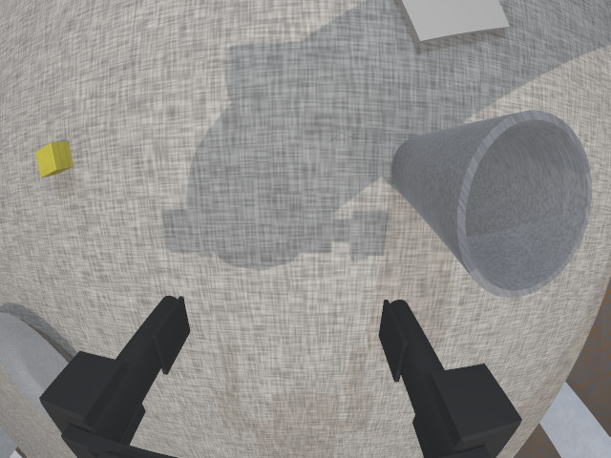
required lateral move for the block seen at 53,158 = left
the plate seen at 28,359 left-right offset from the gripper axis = 37 centimeters to the left
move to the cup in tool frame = 11 centimeters to the right, 6 centimeters up, 1 centimeter forward
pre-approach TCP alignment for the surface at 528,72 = 18 centimeters to the right, 15 centimeters up
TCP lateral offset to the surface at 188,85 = 7 centimeters to the left
